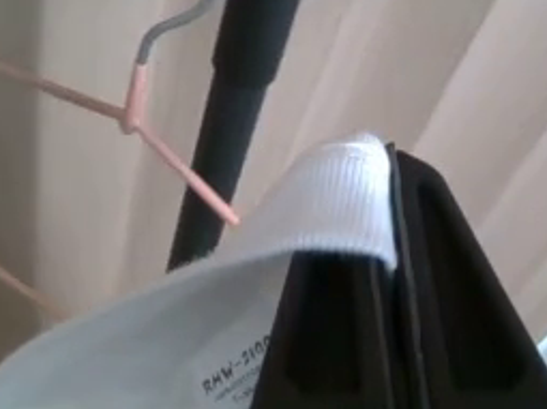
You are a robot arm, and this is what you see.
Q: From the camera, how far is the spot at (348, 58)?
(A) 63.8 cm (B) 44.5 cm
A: A
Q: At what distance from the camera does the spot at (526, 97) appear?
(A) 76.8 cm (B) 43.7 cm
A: A
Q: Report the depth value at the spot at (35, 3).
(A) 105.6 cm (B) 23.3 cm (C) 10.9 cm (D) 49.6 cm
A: D
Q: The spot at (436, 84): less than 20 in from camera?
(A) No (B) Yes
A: A
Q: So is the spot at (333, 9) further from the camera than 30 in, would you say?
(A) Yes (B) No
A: B
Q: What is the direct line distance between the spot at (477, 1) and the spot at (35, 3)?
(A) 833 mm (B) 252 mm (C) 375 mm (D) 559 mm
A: C
